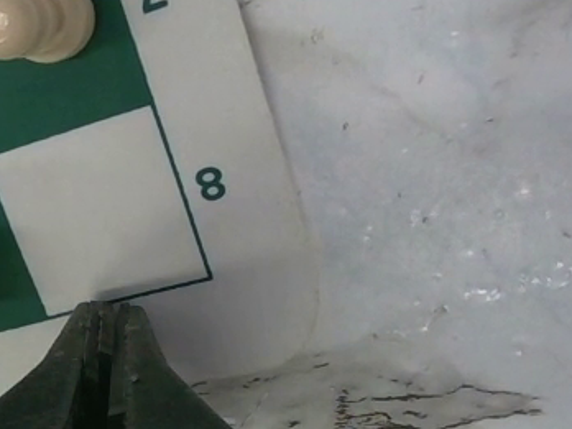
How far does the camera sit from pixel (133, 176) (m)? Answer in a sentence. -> In camera coordinates, pixel (133, 176) has a depth of 0.138 m.
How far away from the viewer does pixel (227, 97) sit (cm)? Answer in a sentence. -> Pixel (227, 97) has a depth from the camera of 13.4 cm.
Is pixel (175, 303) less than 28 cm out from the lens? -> yes
